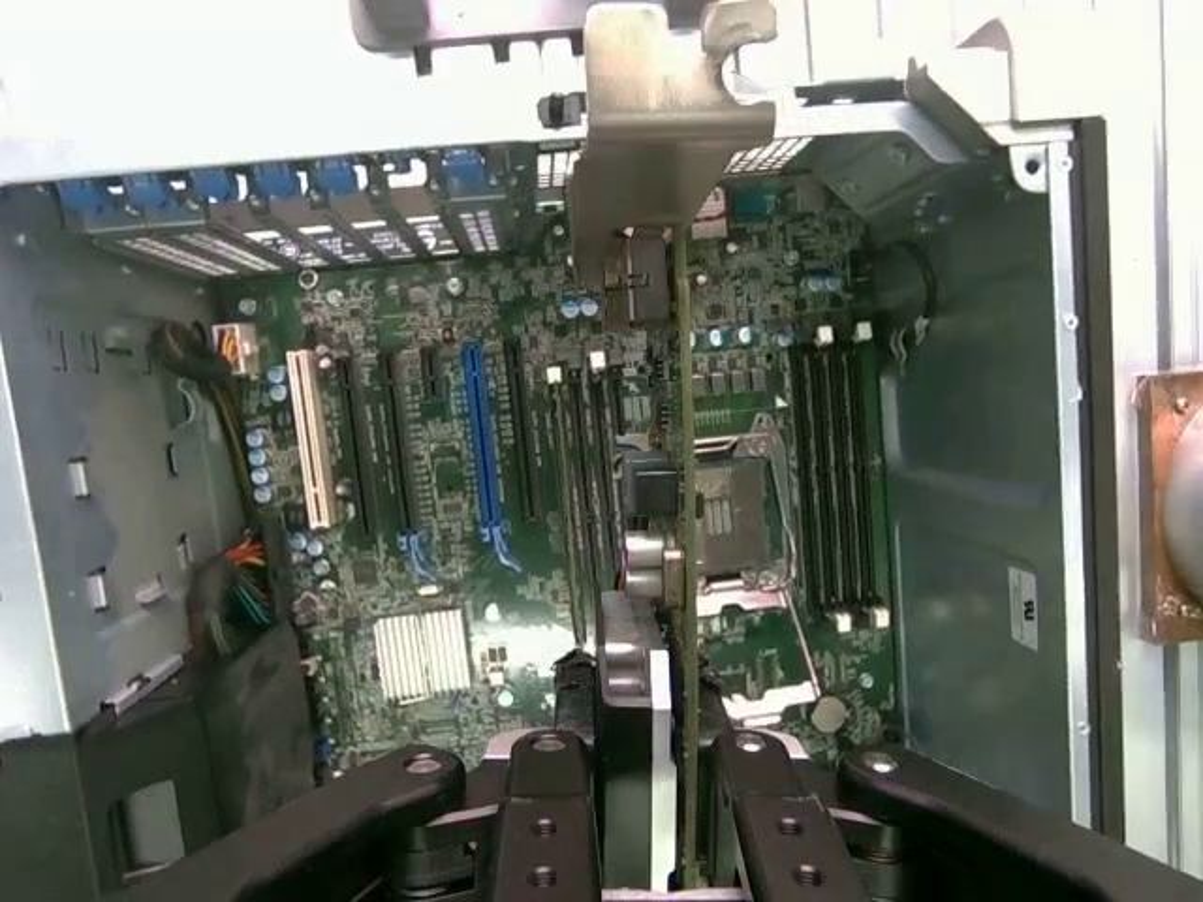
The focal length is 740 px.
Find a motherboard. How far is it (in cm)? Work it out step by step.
Pixel: (444, 408)
Edge pixels: (273, 559), (880, 452)
Span in pixels = √((880 − 273)² + (559 − 452)²) = 616 px
True span ≈ 31.1 cm
Distance from the camera = focal length × true span / span in pixels = 740 × 31.1 / 616 = 37.4 cm
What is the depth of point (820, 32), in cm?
38.7
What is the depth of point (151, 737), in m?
0.244
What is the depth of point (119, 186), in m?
0.241
